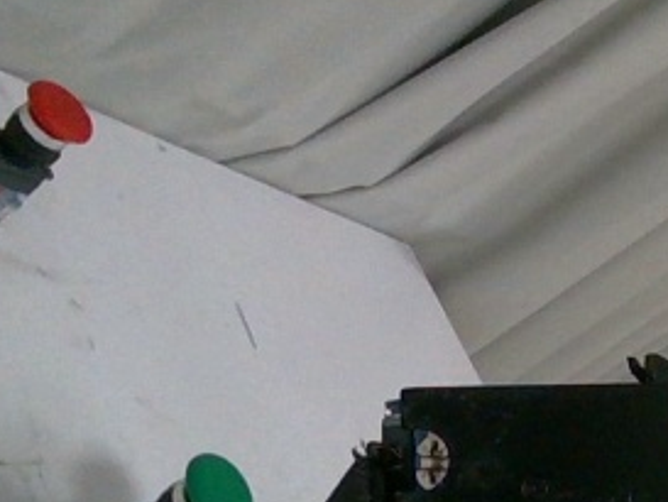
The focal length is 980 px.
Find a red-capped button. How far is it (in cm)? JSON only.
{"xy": [57, 108], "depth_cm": 48.8}
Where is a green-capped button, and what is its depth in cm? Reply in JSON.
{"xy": [221, 500], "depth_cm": 42.0}
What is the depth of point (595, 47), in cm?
83.2
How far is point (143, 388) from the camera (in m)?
0.539
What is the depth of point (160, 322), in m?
0.588
